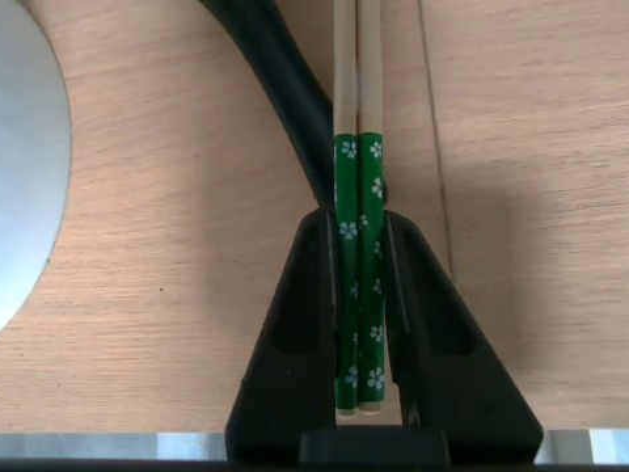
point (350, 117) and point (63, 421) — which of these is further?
point (63, 421)

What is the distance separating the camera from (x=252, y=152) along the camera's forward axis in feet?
0.553

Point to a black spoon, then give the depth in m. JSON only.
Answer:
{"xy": [257, 66], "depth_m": 0.145}

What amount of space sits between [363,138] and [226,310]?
3.39 inches

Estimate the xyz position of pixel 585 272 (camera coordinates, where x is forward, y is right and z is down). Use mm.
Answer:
(137, 89, 12)

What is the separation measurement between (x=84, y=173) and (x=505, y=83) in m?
0.172

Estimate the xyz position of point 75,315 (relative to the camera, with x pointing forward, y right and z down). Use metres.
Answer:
(0.184, -0.102, 0.034)

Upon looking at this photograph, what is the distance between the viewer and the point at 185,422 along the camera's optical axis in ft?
0.562

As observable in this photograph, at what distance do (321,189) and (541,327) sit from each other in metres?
0.086

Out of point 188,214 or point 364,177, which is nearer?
point 364,177

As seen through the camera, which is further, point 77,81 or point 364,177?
point 77,81

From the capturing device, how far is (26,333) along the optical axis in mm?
191

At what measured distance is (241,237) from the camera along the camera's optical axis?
167 millimetres

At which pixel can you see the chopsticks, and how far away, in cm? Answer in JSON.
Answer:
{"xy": [355, 79], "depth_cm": 12.7}

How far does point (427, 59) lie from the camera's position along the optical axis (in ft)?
0.506

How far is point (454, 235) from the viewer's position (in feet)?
0.486

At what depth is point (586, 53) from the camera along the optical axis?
0.467 ft

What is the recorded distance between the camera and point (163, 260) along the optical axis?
0.574 feet

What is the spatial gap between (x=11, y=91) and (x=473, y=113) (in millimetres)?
171
